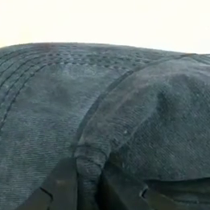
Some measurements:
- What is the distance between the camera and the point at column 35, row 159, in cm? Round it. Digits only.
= 10
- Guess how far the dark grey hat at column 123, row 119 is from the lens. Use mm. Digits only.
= 101
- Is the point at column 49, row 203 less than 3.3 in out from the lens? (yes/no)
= yes
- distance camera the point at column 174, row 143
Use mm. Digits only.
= 107
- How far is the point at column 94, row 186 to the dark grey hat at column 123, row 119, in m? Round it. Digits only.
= 0.03
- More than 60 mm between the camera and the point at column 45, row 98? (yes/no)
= yes
